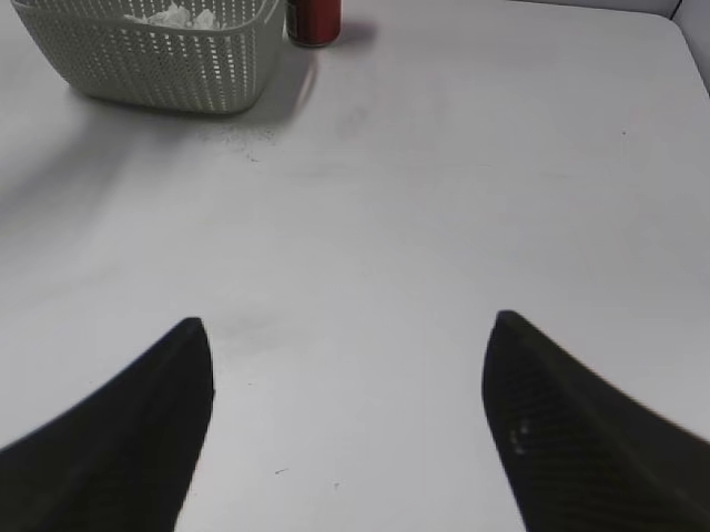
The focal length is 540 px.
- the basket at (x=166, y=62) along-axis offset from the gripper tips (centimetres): 33.4
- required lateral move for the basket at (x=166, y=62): left
